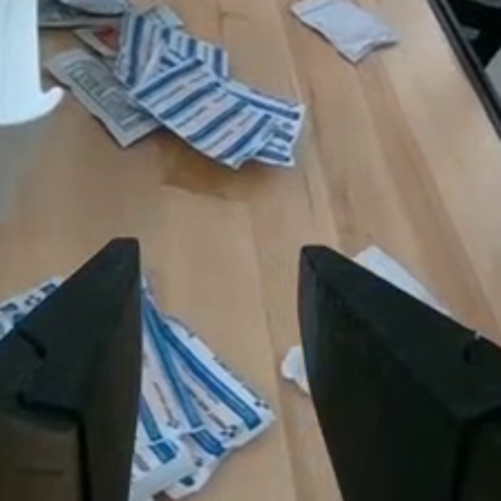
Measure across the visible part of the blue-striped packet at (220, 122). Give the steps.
Real size ≈ 6.5 cm
Opposite edges: (156, 74), (258, 151)
Size in the image = √((258 - 156)² + (151 - 74)²) = 128 px
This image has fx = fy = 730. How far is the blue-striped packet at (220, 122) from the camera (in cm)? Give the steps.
Depth = focal length × real size / size in the image = 730 × 6.5 / 128 = 37.1 cm
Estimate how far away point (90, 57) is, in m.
0.37
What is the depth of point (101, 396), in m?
0.07
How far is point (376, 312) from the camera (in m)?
0.08
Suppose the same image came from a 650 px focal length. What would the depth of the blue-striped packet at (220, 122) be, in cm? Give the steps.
Depth = focal length × real size / size in the image = 650 × 6.5 / 128 = 33.0 cm
